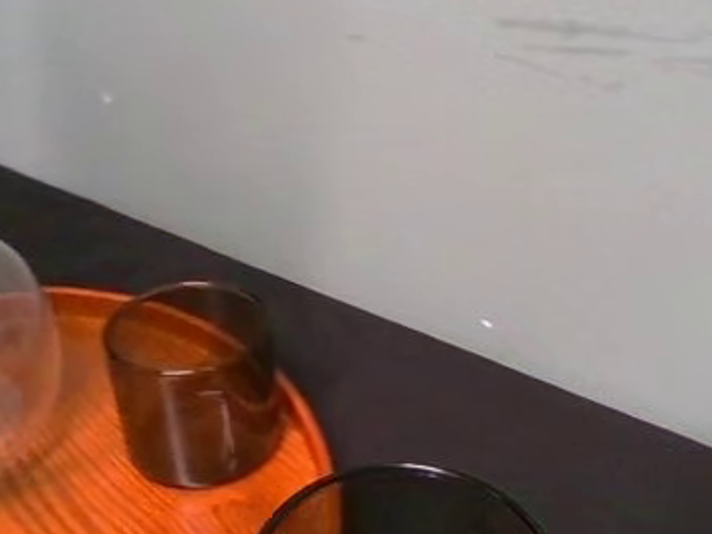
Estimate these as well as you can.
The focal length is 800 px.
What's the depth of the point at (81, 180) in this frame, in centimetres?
60.2 cm
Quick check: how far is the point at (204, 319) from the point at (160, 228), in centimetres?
24.0 cm
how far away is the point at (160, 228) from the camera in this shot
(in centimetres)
56.0 cm
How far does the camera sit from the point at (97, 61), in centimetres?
53.5 cm
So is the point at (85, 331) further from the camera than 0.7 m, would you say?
Nope
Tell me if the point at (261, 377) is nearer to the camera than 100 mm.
Nope
